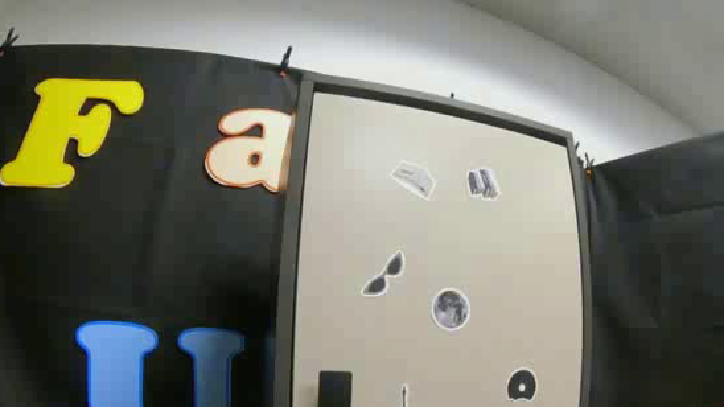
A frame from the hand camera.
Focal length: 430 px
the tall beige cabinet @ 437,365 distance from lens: 38 centimeters.
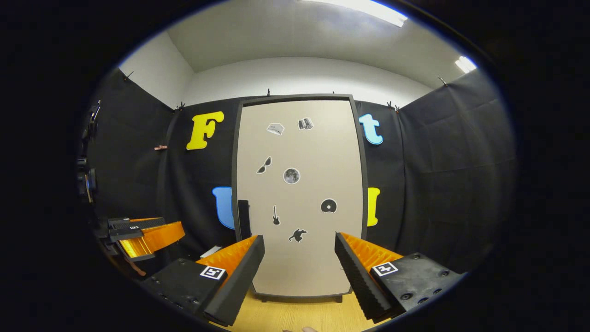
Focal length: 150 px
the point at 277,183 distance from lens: 39 centimeters.
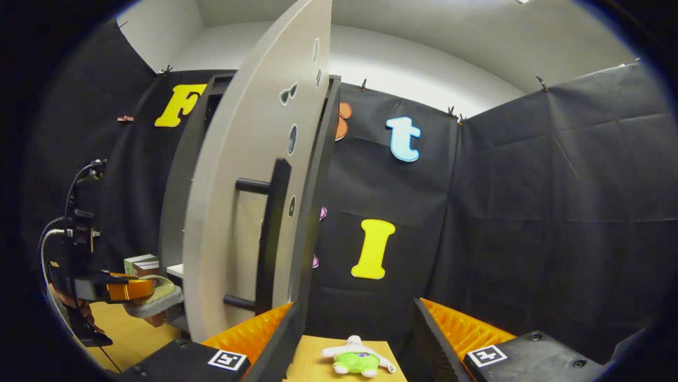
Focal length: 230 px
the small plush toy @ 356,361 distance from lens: 51 centimeters.
